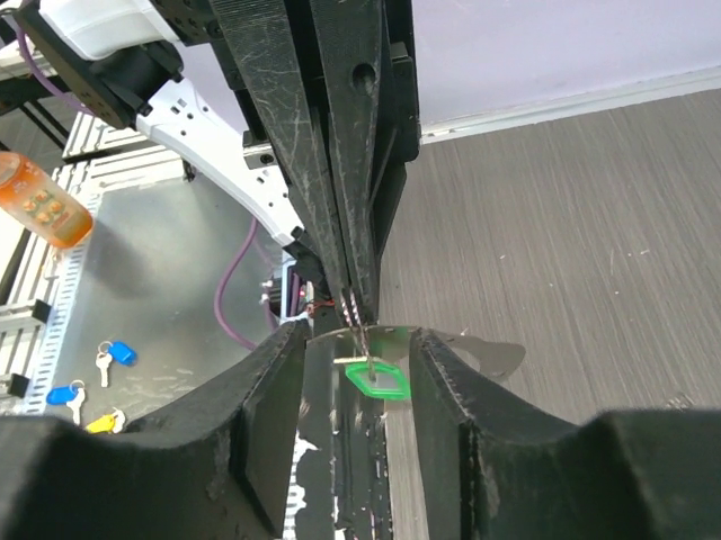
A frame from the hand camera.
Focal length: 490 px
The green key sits 7.0in from the camera.
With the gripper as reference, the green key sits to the right.
